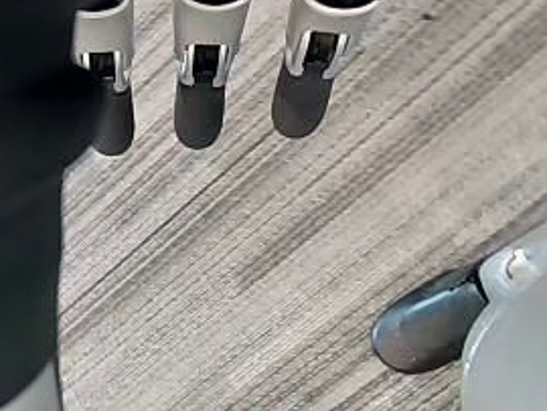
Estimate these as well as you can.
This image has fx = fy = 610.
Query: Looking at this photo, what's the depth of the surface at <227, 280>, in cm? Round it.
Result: About 61cm.
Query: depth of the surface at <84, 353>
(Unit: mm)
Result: About 636mm.
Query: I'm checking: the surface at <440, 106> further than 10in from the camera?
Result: Yep.
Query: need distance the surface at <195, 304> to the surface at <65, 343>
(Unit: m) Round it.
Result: About 0.16m.
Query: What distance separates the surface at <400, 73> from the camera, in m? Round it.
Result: About 0.59m.
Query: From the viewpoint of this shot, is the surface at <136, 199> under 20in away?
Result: Nope.
